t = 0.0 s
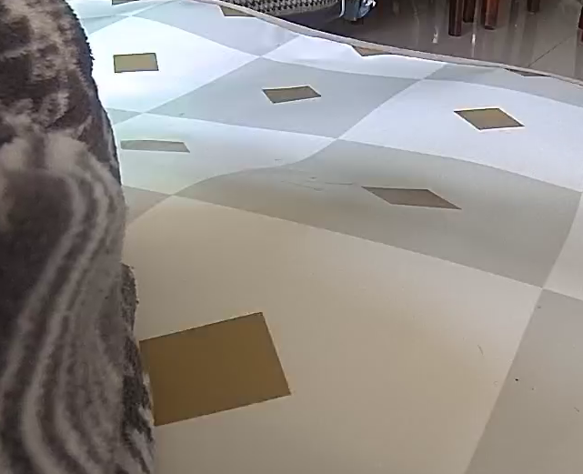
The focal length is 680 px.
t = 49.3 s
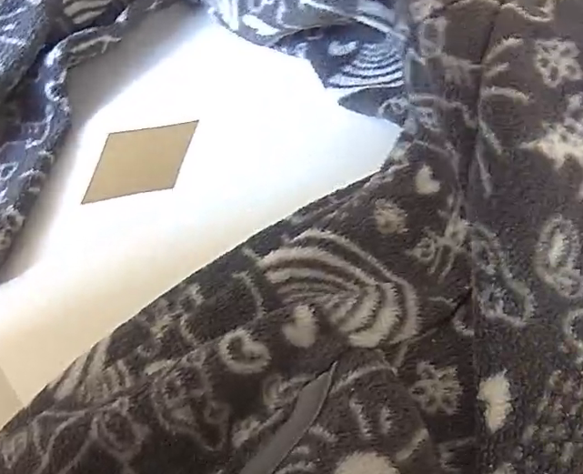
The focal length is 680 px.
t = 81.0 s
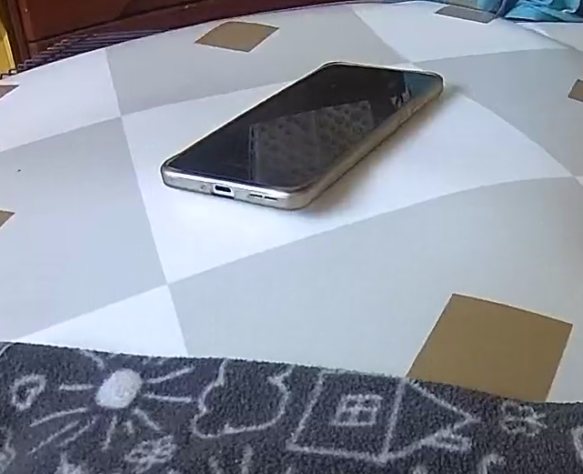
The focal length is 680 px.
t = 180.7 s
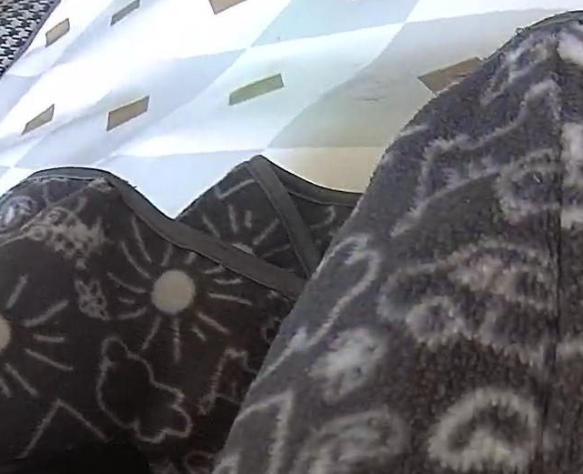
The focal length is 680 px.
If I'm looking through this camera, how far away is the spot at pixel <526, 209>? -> Around 3.3 in
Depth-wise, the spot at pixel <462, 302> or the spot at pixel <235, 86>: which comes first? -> The spot at pixel <462, 302>
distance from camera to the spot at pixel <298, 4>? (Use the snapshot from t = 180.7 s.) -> Around 25.1 in
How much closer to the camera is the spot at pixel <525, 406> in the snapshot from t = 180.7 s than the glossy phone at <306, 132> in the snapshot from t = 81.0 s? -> 10.0 in
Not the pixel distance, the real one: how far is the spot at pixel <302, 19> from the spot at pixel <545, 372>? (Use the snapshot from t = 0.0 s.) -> Around 63.2 in
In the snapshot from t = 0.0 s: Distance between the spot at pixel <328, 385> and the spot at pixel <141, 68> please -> Around 20.1 in
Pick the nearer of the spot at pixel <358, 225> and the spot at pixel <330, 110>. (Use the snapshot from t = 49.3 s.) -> The spot at pixel <358, 225>
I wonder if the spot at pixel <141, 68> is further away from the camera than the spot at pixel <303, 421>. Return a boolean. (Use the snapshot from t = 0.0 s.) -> True
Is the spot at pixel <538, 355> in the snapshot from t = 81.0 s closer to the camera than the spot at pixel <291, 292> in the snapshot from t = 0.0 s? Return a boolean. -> True
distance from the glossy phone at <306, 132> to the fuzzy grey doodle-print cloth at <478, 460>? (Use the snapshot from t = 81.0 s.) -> Around 7.8 in
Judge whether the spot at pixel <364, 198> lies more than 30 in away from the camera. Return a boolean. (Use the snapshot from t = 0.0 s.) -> False
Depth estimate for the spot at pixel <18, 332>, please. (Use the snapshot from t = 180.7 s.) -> Around 7.7 in
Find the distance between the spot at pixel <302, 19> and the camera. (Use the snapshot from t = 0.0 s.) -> Around 66.5 in
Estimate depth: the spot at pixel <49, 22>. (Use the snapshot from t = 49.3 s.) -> Around 11.0 in
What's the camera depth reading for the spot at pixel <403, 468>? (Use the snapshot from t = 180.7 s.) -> Around 2.8 in
